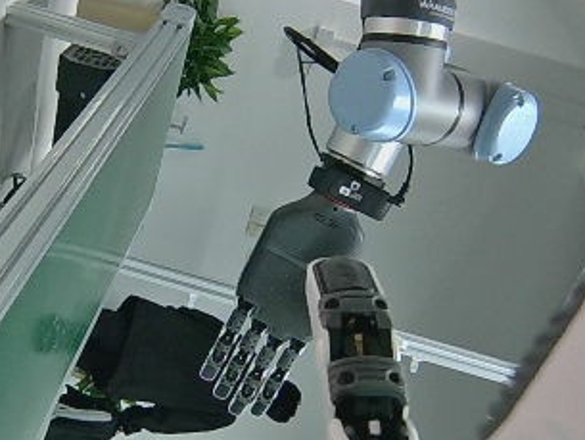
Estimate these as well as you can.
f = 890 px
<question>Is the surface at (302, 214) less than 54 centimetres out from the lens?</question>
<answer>no</answer>
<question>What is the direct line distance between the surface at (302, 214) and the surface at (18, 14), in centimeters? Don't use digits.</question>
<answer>fifty-one centimetres</answer>
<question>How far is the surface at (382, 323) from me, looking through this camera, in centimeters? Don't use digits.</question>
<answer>twenty-two centimetres</answer>
